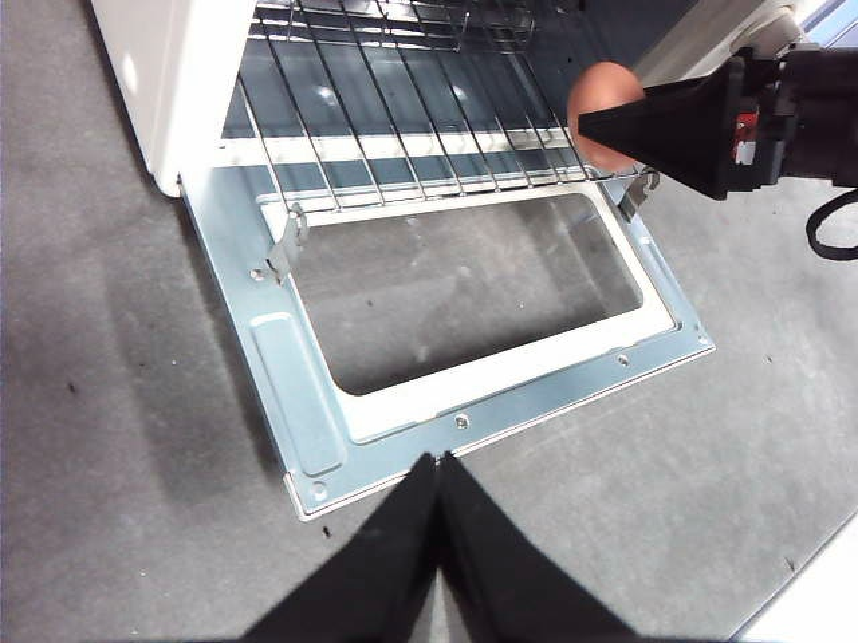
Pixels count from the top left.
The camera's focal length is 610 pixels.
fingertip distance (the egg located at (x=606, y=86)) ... 288mm
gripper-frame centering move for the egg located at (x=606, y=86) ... right by 93mm, up by 75mm
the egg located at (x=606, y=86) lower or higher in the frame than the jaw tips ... higher
